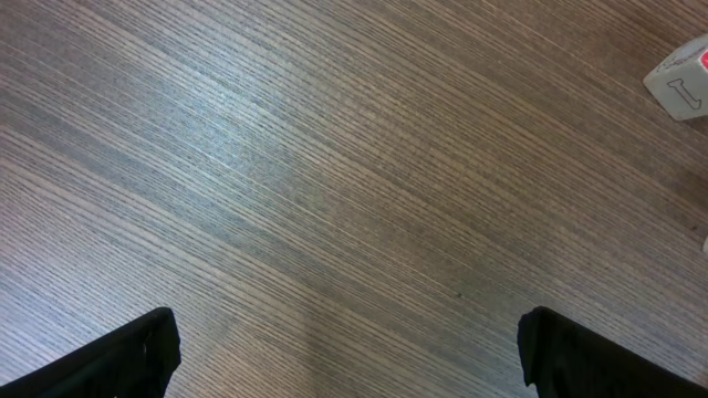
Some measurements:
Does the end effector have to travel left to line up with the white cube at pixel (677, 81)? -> Nope.
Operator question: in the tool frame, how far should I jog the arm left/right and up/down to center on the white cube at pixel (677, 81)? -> Right 16.0cm and up 4.8cm.
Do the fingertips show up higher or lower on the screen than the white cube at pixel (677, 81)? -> Lower.
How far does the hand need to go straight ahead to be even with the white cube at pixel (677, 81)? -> Around 11.4cm.
